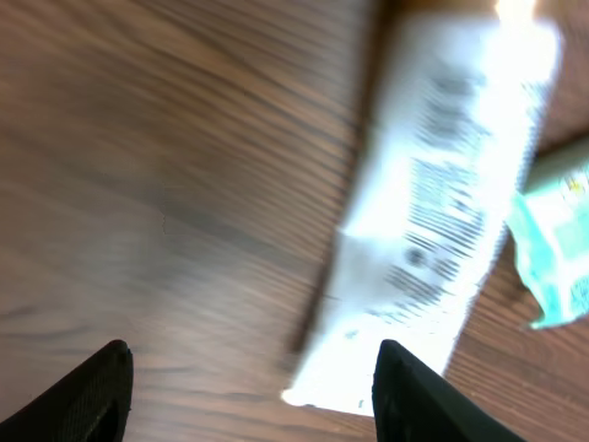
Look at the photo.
how far r the fingers from the glossy green tea packet
Measure in inches. Tell me briefly.

Roughly 5.9 inches.

